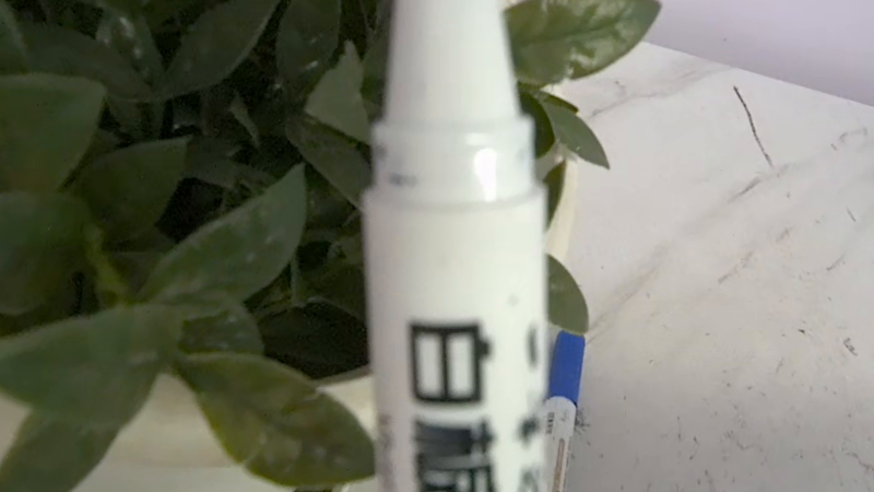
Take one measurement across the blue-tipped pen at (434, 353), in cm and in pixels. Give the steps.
Actual span: about 1.3 cm
Endpoints: (371, 357), (548, 348)
Span in the image = sqrt((548 - 371)^2 + (357 - 348)^2) = 177 px
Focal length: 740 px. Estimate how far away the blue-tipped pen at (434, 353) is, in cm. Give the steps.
Distance from the camera = focal length * actual span / span in the image = 740 * 1.3 / 177 = 5.4 cm
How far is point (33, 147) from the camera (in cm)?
8.6
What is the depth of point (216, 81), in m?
0.121
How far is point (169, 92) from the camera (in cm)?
12.4
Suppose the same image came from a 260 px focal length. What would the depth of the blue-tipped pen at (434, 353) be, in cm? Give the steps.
Distance from the camera = focal length * actual span / span in the image = 260 * 1.3 / 177 = 1.9 cm
